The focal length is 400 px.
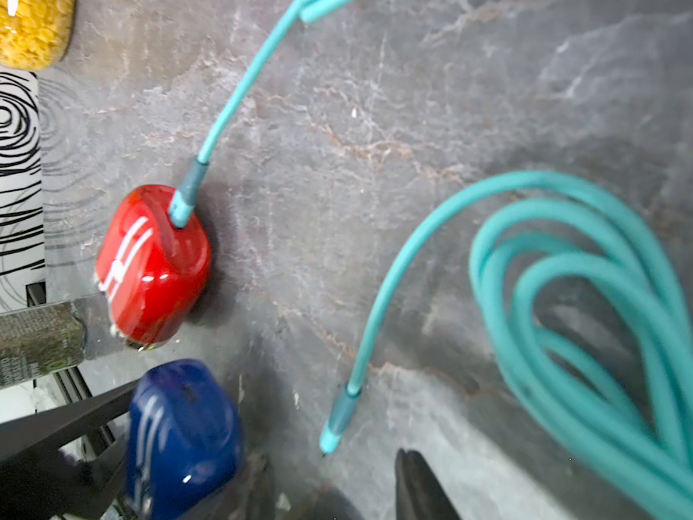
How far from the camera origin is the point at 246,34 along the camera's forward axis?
14.5 centimetres

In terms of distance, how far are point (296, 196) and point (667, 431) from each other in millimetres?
111

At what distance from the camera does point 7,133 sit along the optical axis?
38.7cm

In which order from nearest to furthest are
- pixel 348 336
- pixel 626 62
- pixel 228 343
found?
pixel 626 62 → pixel 348 336 → pixel 228 343

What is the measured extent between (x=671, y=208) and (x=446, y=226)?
4.5 cm

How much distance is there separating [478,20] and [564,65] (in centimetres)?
2.2

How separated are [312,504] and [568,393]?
4.87 inches

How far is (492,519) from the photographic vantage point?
0.362ft

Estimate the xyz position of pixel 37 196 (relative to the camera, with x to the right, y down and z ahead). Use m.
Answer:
(-0.343, -0.066, 0.428)

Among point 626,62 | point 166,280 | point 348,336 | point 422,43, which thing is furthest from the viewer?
point 166,280

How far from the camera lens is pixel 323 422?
150mm

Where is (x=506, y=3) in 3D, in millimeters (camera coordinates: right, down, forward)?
(35, -53, 87)

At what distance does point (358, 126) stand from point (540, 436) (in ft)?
0.29

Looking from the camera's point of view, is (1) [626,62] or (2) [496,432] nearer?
(1) [626,62]

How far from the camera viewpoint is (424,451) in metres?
0.12

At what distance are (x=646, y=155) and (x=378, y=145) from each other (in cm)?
6.2

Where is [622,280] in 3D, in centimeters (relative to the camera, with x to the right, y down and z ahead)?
(4.6, 0.3, 6.9)

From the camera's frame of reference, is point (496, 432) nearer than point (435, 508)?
No

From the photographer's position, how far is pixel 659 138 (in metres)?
0.07

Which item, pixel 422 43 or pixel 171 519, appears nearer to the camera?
pixel 422 43

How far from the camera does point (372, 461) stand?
0.447 ft

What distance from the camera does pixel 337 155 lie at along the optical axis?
126mm

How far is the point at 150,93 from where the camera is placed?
0.20m
